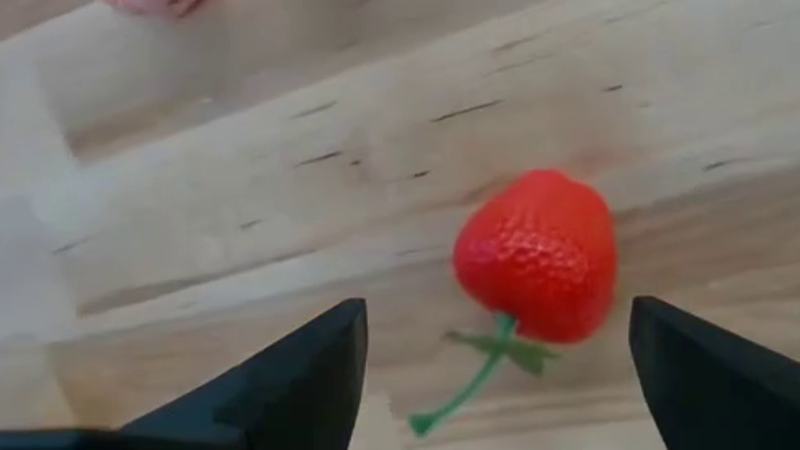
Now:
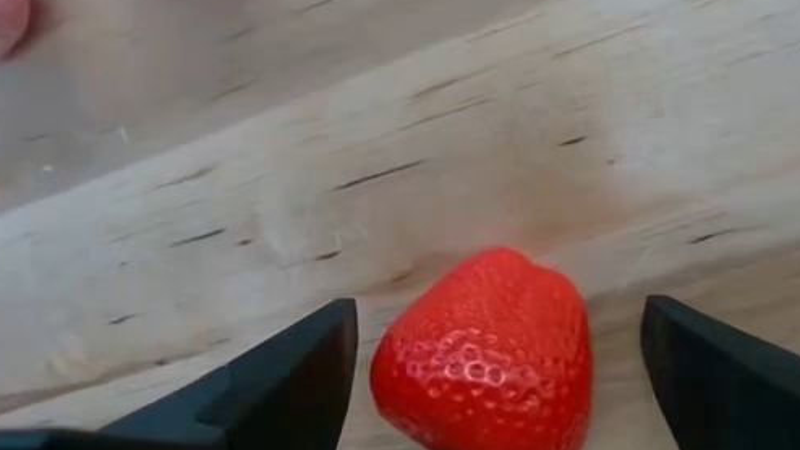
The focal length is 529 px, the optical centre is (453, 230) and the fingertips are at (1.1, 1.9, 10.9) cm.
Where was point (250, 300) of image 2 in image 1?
[358, 209]
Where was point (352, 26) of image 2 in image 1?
out of view
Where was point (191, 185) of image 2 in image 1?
[316, 116]
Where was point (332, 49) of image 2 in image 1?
[433, 13]
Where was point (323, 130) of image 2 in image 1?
[423, 75]
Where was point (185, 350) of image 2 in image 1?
[302, 249]
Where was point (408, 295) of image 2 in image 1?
[477, 204]
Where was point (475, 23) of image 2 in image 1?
out of view
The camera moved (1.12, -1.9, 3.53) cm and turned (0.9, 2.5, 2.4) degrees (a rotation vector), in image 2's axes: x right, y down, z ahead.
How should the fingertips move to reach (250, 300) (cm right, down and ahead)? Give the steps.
Match in image 1: (358, 209)
Lens distortion: small
Without the rotation = (358, 209) rotated by (-0.9, -2.5, -2.4) degrees = (333, 222)
Disparity in x = 333 - 250 = 83 px
Pixels from centre = 333 - 453 = -120 px
Depth = (focal length * move right - pixels from centre * move ahead) / disparity = (529 * 1.12 - (-120) * 3.53) / 83 = (592.48 - (-423.6)) / 83 = 1016.08 / 83 = 12.2 cm
Right of the camera = (x - centre x) * depth / focal length = (250 - 453) * 12.2 / 529 = -4.7 cm
Down from the camera = (y - centre y) * depth / focal length = (300 - 230) * 12.2 / 529 = 1.6 cm
From the fingertips = (right, down, depth) - fingertips = (-4.7, 1.6, 12.2) - (1.1, 1.9, 10.9) = (-5.8, -0.3, 1.3) cm
Between the fingers? no
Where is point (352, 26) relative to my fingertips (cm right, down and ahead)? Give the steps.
Match in image 1: out of view, so can't triangulate
Estimated depth ~ 10.8 cm
Right of the camera = (x - centre x) * depth / focal length = (352 - 453) * 10.8 / 529 = -2.1 cm
Down from the camera = (y - centre y) * depth / focal length = (26 - 230) * 10.8 / 529 = -4.2 cm
From the fingertips = (right, down, depth) - fingertips = (-2.1, -4.2, 10.8) - (1.1, 1.9, 10.9) = (-3.2, -6.1, -0.1) cm
Between the fingers? no
